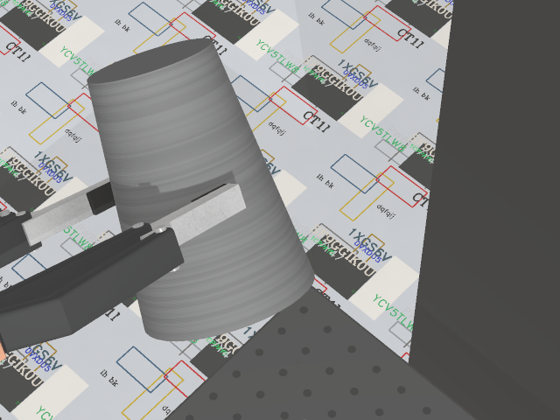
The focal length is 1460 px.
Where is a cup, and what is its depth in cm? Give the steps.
Pixel: (180, 157)
Opposite edges: (165, 46), (236, 329)
Apparent size = √((236 − 165)² + (329 − 46)²) = 292 px
Physical size ≈ 12.5 cm
Depth = focal length × physical size ÷ apparent size = 1460 × 12.5 ÷ 292 = 62.5 cm
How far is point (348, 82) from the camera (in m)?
2.119
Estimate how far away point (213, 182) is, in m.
0.595
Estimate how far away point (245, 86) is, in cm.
211.9
